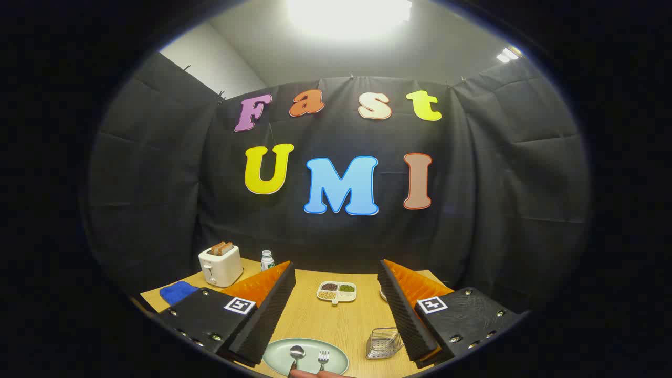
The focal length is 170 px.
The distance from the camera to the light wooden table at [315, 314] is 41.4 centimetres.
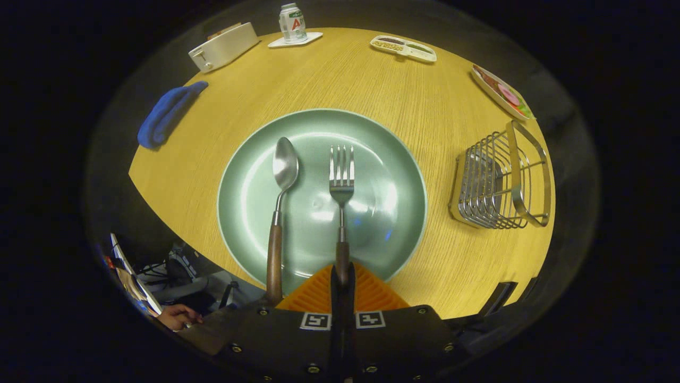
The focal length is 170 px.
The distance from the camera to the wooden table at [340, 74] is 20.3 centimetres.
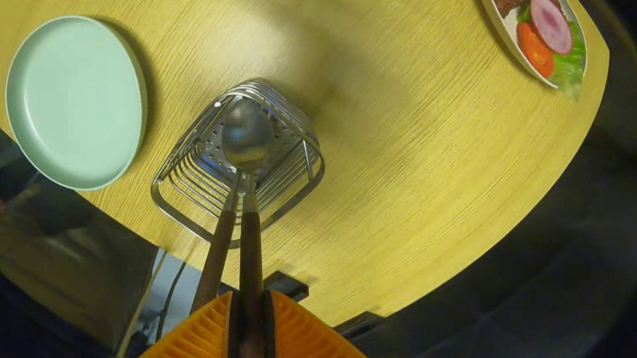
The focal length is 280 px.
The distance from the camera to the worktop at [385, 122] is 23.3 centimetres.
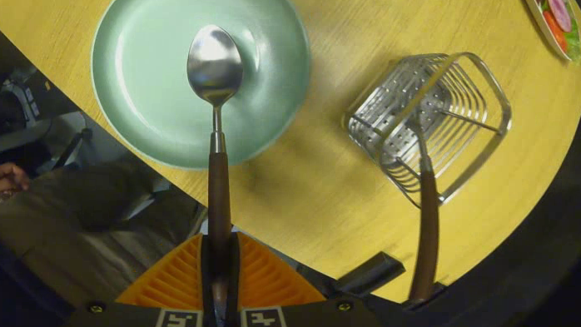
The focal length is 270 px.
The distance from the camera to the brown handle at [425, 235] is 14.0 centimetres.
